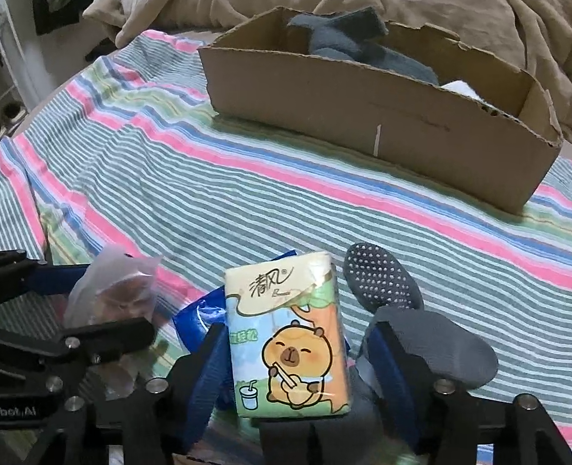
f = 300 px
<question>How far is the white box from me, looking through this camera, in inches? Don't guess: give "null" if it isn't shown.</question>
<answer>null</answer>
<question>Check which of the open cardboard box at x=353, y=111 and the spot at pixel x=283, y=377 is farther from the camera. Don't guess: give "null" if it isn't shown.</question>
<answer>open cardboard box at x=353, y=111</answer>
